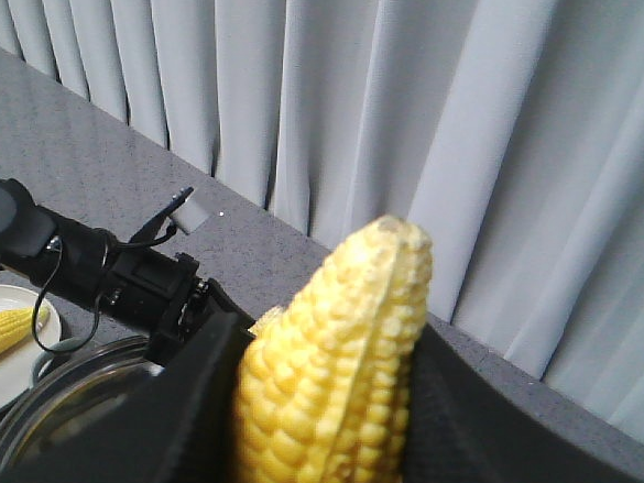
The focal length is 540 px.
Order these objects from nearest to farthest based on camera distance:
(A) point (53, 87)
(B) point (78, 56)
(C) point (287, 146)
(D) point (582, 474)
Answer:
(D) point (582, 474), (C) point (287, 146), (B) point (78, 56), (A) point (53, 87)

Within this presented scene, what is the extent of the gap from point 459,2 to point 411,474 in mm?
498

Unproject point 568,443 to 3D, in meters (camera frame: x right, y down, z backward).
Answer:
(0.033, 0.027, -0.074)

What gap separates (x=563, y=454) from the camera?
0.070 m

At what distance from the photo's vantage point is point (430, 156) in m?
0.602

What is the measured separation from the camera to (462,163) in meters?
0.575

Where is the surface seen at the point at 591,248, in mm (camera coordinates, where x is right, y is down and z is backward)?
(262, 6, -534)

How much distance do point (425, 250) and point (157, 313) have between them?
1.090 ft

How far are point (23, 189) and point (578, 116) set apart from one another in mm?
460

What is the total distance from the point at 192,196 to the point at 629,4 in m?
0.376

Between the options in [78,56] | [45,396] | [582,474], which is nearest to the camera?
[582,474]

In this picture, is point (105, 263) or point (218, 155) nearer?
point (105, 263)

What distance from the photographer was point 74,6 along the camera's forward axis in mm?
932

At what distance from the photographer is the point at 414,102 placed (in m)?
0.594

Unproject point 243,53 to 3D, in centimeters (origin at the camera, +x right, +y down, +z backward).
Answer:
(-10.4, -25.0, -71.2)

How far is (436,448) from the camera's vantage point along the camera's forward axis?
0.088 metres

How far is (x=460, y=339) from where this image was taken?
702mm

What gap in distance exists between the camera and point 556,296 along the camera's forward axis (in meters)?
0.586

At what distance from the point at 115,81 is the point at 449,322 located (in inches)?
28.37

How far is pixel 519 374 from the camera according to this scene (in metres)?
0.665

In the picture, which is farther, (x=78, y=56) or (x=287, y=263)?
(x=78, y=56)

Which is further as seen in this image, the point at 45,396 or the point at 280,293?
the point at 280,293

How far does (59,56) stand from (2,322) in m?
0.673
